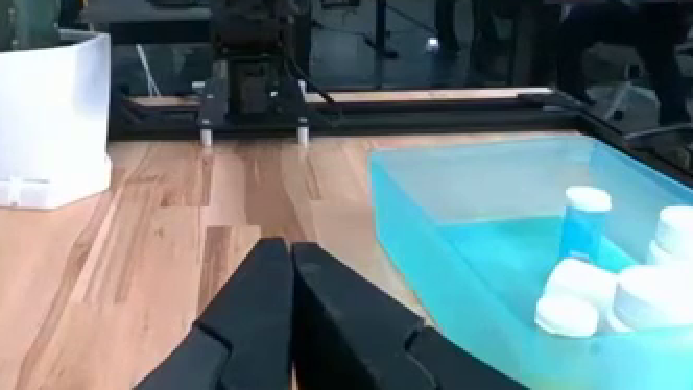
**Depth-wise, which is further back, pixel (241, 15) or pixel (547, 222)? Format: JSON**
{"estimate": "pixel (241, 15)"}

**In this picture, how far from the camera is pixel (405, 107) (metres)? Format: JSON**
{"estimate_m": 0.865}

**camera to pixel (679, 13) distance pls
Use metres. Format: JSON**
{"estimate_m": 2.591}

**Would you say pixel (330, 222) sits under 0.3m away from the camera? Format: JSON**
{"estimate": false}

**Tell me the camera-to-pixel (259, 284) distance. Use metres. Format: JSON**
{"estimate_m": 0.088}

